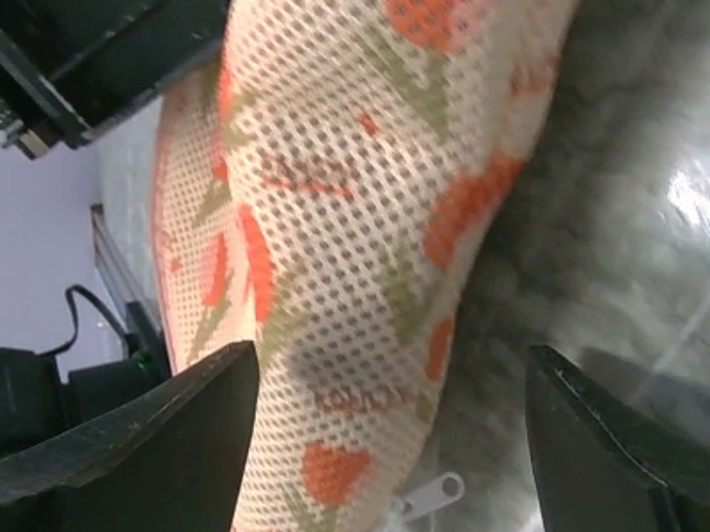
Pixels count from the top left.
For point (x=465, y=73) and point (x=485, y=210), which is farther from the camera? point (x=485, y=210)
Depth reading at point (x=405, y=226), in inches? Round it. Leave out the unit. 5
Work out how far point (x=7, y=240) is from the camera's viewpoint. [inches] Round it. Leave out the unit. 29
